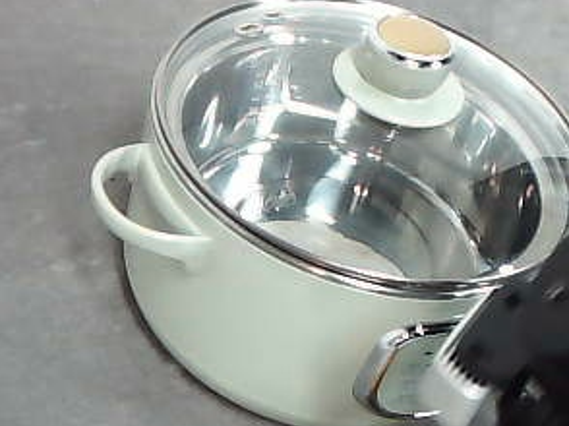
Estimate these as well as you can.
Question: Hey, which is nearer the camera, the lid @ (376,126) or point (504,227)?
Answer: the lid @ (376,126)

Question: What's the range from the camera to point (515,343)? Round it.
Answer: 30 centimeters

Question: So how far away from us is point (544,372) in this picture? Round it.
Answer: 28 centimeters

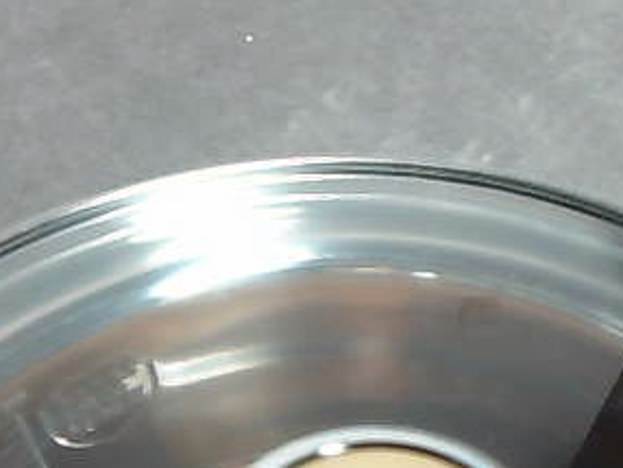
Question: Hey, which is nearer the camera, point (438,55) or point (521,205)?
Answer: point (521,205)

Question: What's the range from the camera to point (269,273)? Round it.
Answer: 19 centimeters

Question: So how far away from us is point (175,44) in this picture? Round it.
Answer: 49 centimeters

